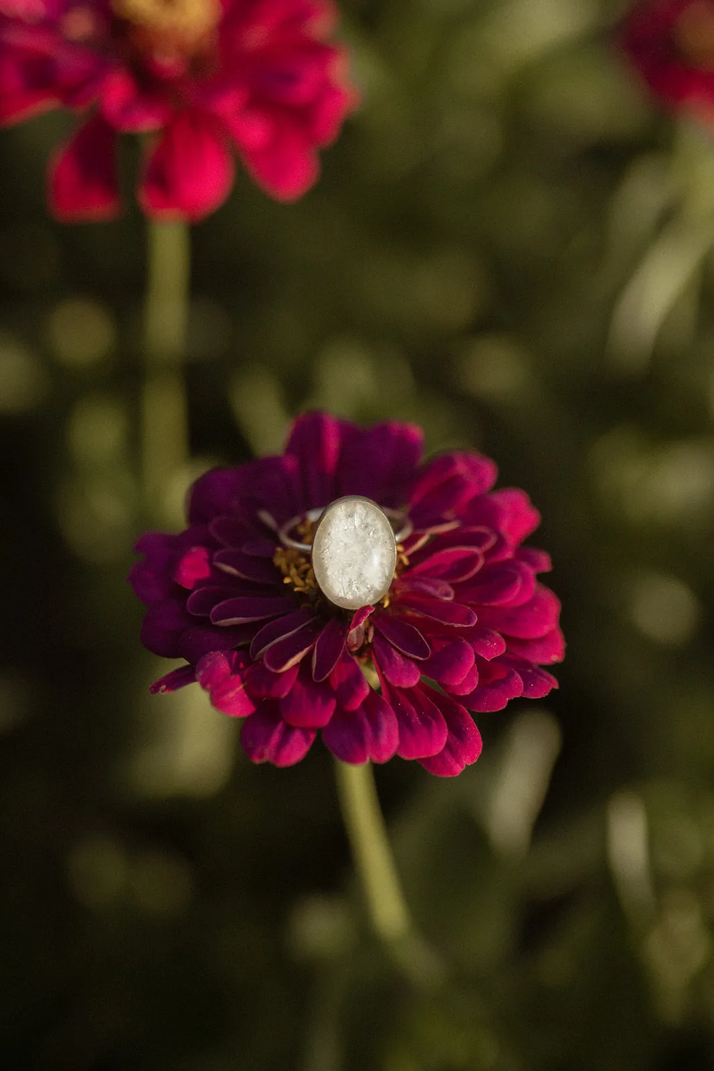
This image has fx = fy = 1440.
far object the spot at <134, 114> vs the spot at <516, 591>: The spot at <134, 114>
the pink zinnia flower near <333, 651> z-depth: 195 millimetres
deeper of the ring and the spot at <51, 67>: The spot at <51, 67>
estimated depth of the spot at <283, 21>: 276 millimetres
